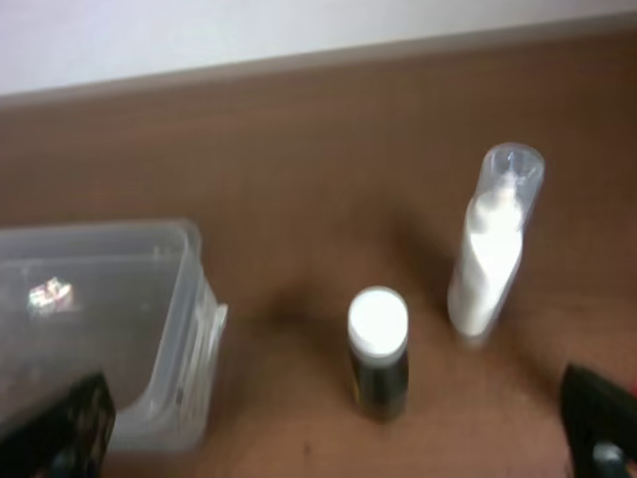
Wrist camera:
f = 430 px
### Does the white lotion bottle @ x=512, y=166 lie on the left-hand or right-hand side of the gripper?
Right

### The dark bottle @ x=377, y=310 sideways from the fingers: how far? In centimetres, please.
3 cm right

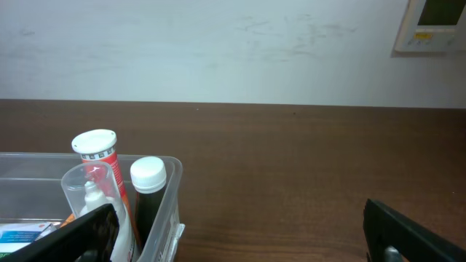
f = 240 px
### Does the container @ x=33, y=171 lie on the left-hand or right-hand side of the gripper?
Left

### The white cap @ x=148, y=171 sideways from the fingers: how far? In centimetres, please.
7 cm left

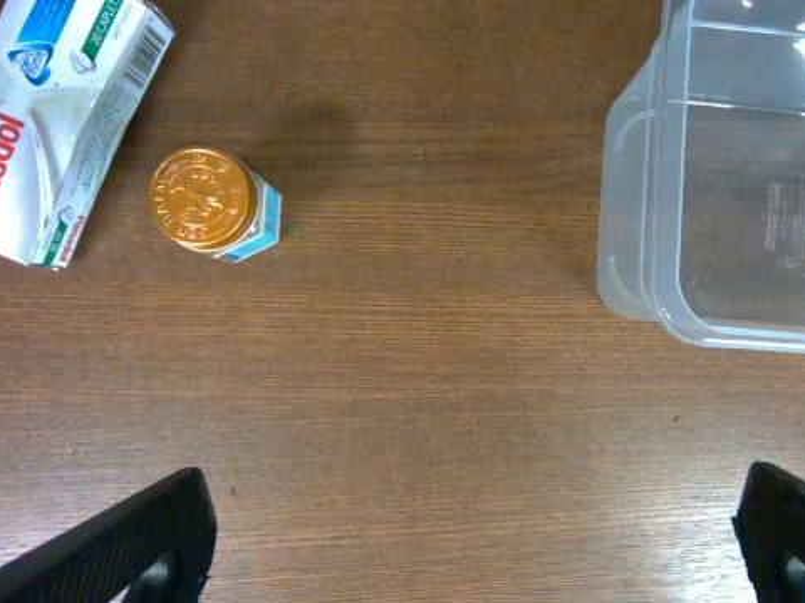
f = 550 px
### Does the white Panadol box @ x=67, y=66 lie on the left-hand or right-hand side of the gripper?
Left

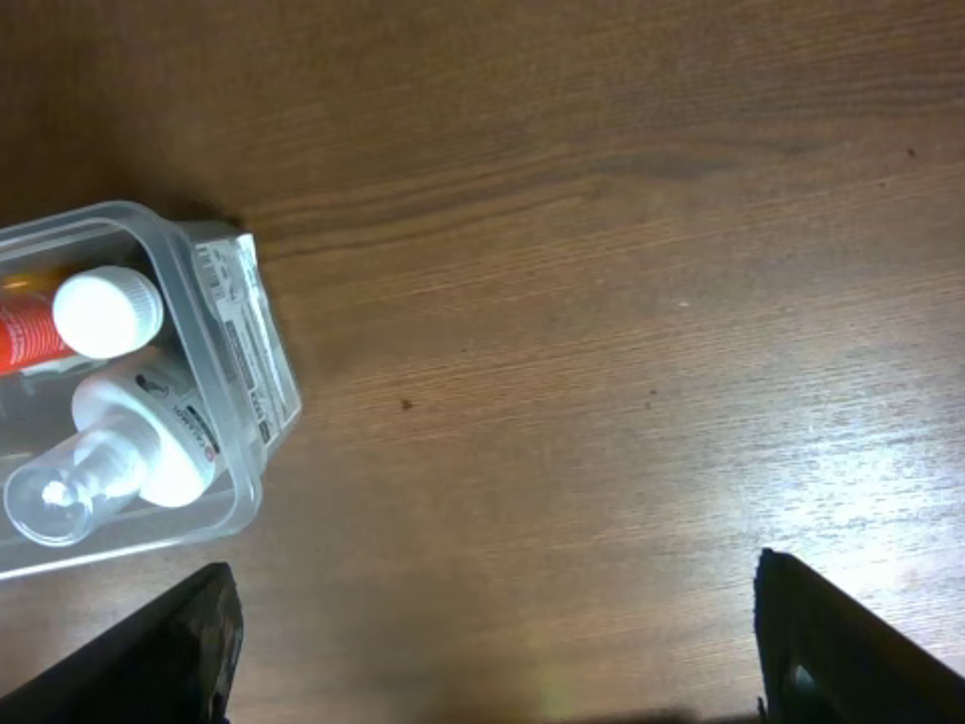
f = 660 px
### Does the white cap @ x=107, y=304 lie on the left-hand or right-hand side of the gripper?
Left

